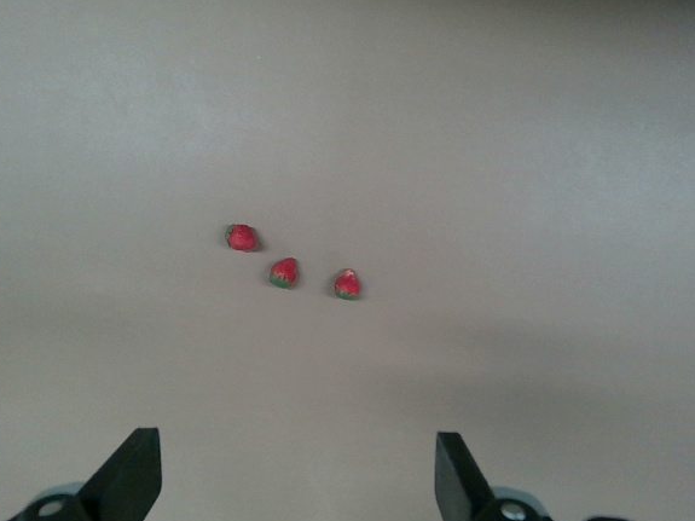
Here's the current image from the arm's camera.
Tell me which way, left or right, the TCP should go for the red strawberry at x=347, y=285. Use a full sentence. The red strawberry at x=347, y=285 is positioned to the gripper's right.
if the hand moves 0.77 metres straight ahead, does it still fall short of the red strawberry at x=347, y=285 No.
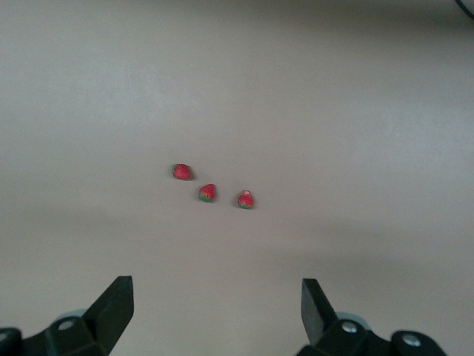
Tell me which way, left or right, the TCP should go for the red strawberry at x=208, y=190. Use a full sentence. The red strawberry at x=208, y=190 is positioned to the gripper's left.
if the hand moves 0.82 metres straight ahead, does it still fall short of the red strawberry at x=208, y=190 No.
